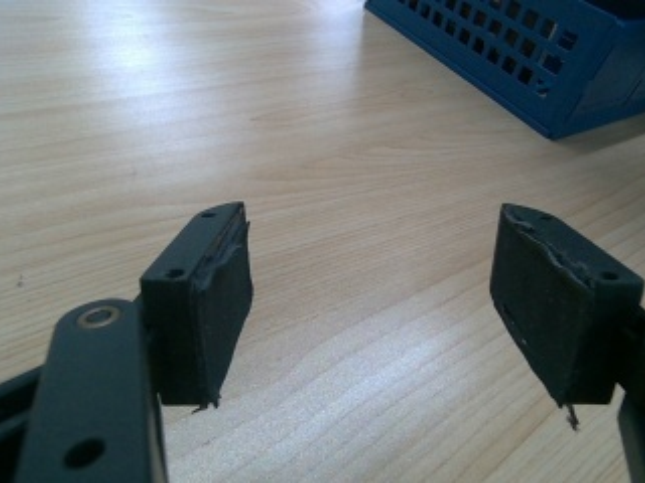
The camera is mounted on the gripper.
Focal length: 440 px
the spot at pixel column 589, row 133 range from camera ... 34.1 cm
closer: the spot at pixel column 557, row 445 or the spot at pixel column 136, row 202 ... the spot at pixel column 557, row 445
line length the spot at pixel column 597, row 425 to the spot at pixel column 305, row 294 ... 13.3 cm
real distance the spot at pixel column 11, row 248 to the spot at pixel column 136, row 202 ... 5.5 cm
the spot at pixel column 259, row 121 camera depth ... 28.5 cm
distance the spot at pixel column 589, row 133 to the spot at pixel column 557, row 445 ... 27.3 cm
